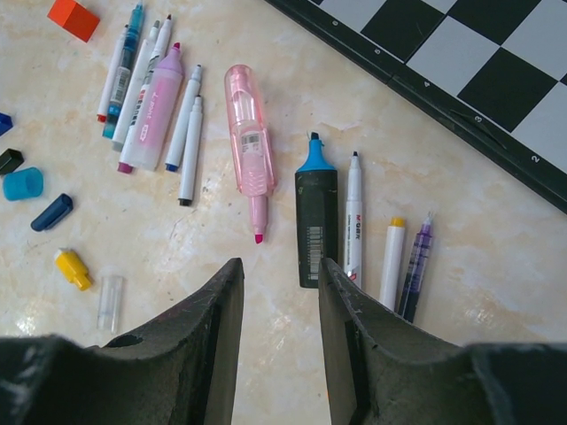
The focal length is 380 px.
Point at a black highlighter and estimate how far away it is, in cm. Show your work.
Position in the image: (315, 177)
Edges: (296, 210), (337, 209)
Span in the image = sqrt((337 - 296)^2 + (210 - 209)^2) = 41 px
Physical span: about 2.6 cm
Depth = focal length * physical span / span in the image = 380 * 2.6 / 41 = 24.1 cm
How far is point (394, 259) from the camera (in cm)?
22.8
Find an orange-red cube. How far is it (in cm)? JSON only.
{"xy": [73, 18], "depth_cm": 32.3}
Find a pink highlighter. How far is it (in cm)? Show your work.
Position in the image: (248, 130)
Edges: (239, 65), (264, 235)
Span in the image = sqrt((264 - 239)^2 + (235 - 65)^2) = 172 px
Physical span: about 11.3 cm
Depth = focal length * physical span / span in the image = 380 * 11.3 / 172 = 25.0 cm
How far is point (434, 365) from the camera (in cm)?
4.2
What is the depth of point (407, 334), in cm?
8.0
